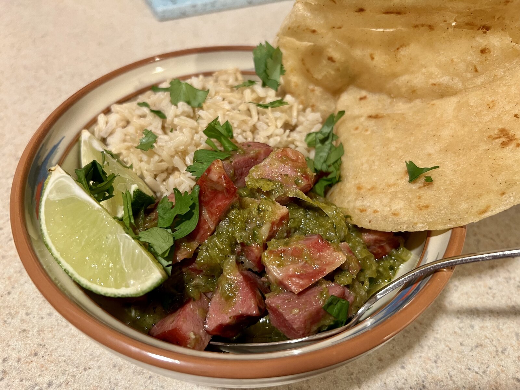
A grasp on the lime wedge @ x=93, y=241 requires a jaw opening of about 2.4 centimeters.
Measured from the camera, the pink meat cube @ x=208, y=207 is 17.6 centimeters away.
The real width of the cilantro sprig @ x=326, y=154 is roughly 1.6 centimeters.
The cilantro sprig @ x=326, y=154 has a depth from the camera of 21.0 centimeters.
The length of the pink meat cube @ x=208, y=207 is about 3.8 centimeters.
From one end to the other, the lime wedge @ x=93, y=241 is roughly 4.9 centimeters.
